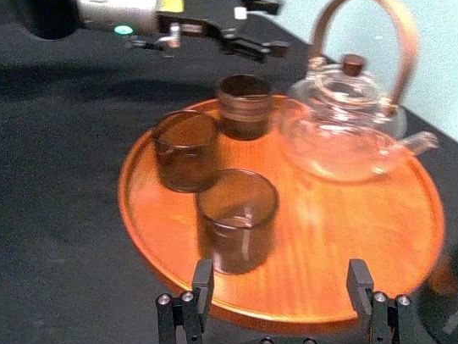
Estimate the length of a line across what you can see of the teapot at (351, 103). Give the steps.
True size ≈ 18.7 cm
Endpoints: (333, 0), (365, 178)
Size in pixels = sqrt((365 - 333)^2 + (178 - 0)^2) = 181 px
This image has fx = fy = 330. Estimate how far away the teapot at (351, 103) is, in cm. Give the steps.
Distance = focal length * true size / size in pixels = 330 * 18.7 / 181 = 34.1 cm
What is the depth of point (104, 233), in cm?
29.4
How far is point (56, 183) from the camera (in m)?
0.336
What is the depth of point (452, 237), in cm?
33.2
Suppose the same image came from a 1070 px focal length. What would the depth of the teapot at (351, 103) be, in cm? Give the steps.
Distance = focal length * true size / size in pixels = 1070 * 18.7 / 181 = 110.5 cm
